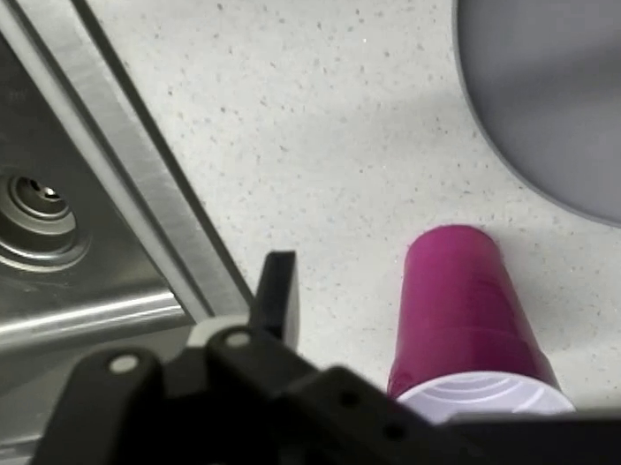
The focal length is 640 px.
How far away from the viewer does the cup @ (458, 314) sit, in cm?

30.0

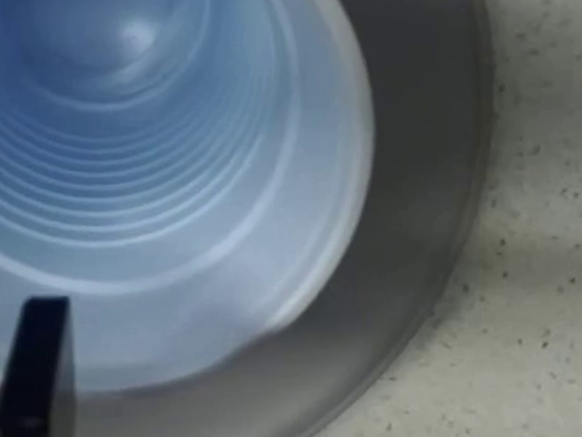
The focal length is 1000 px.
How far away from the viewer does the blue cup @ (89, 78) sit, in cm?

27.0

